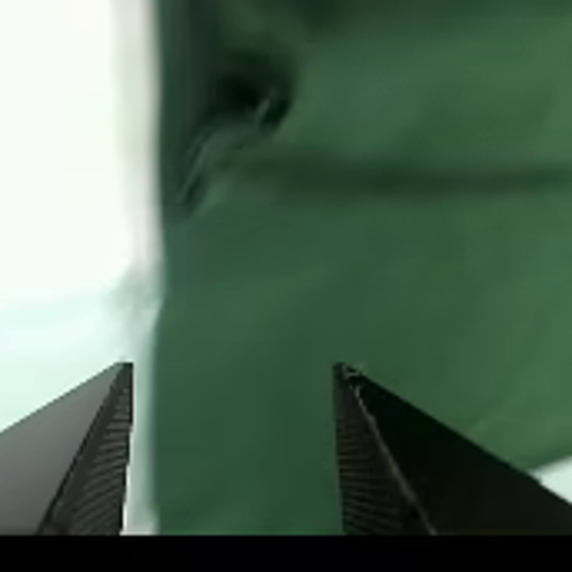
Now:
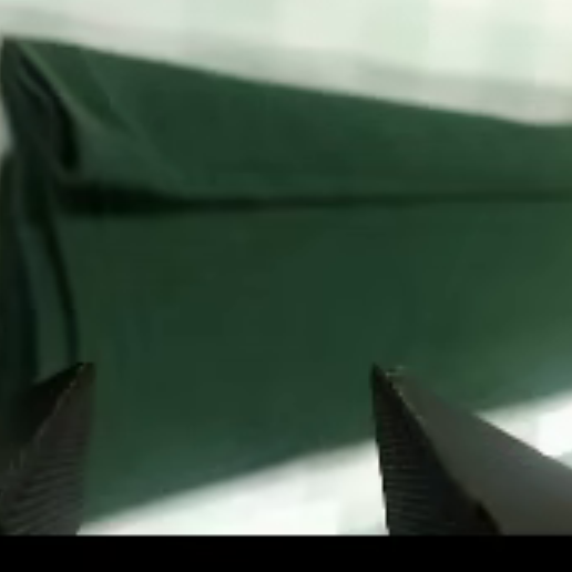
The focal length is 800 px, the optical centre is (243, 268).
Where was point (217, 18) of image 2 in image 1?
out of view
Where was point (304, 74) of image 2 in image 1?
out of view
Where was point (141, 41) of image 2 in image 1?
out of view
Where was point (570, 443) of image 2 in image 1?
out of view
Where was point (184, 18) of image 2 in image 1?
out of view
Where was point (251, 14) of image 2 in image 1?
out of view
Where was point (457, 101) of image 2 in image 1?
out of view
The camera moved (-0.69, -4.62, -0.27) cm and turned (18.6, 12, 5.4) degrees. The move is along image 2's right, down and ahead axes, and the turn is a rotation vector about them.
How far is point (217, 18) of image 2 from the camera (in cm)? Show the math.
In image 1: out of view, so can't triangulate
Depth ≈ 25.8 cm
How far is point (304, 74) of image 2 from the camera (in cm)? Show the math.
In image 1: out of view, so can't triangulate
Depth ≈ 28.3 cm
